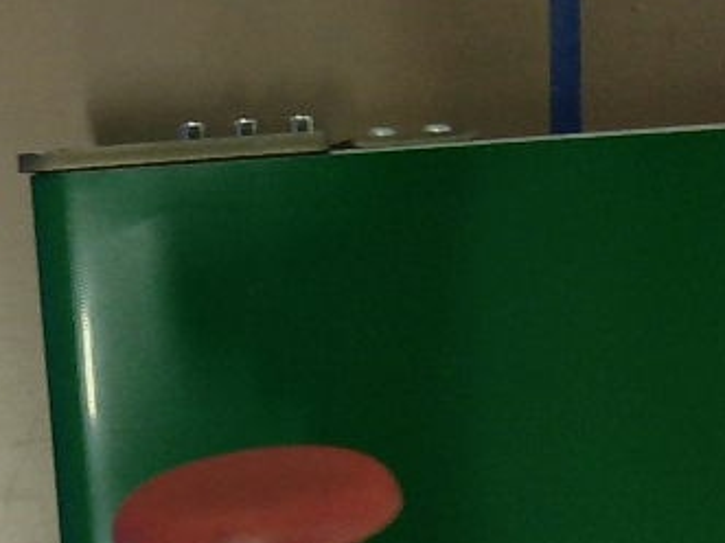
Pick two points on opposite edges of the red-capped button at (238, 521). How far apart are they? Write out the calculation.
True span ≈ 4.1 cm
Edge pixels: (117, 521), (390, 521)
Span in pixels = 390 - 117 = 273 px
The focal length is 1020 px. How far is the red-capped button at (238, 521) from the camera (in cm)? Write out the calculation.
Distance = focal length × true span / span in pixels = 1020 × 4.1 / 273 = 15.3 cm
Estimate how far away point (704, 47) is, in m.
0.330
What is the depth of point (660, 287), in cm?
27.2
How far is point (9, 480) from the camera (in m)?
0.352
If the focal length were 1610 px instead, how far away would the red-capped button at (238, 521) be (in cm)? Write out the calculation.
Distance = focal length × true span / span in pixels = 1610 × 4.1 / 273 = 24.2 cm
